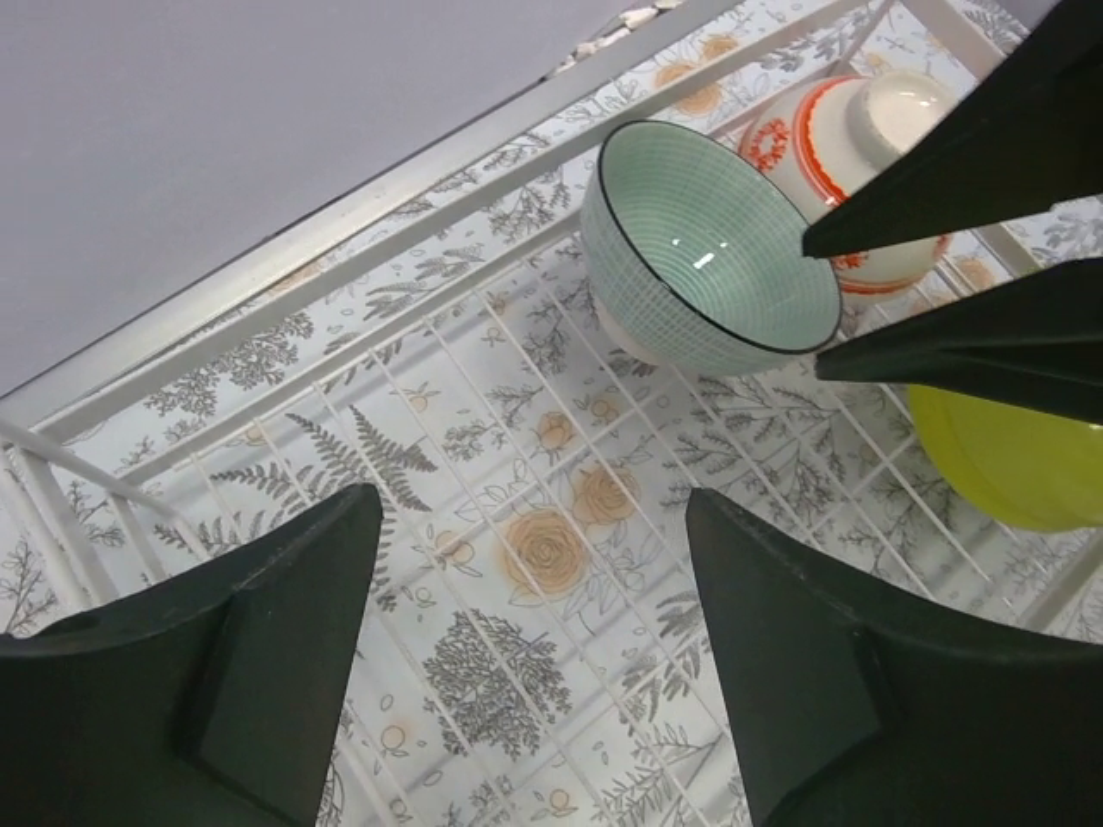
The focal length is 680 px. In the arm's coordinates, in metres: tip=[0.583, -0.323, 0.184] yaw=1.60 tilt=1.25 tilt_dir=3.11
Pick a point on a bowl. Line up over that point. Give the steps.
Bowl: at (707, 288)
Spot straight below the gripper: (477, 591)
Offset right in the image ≈ 0.094 m
Offset up in the image ≈ 0.126 m
Image right, in the arm's axes = (cos(yaw), sin(yaw)) = (cos(1.60), sin(1.60)) = (-0.029, 1.000)
Image up, in the arm's axes = (-sin(yaw), cos(yaw)) = (-1.000, -0.029)
Move = offset right × image right + offset up × image up = 0.094 × (-0.029, 1.000) + 0.126 × (-1.000, -0.029) = (-0.129, 0.090) m
Goal = tip + move = (0.583, -0.323) + (-0.129, 0.090) = (0.454, -0.233) m
Length of the move = √((-0.129)² + 0.090²) = 0.157 m
Lined up to begin with (within 0.02 m)? 0.157 ≥ 0.02, so no
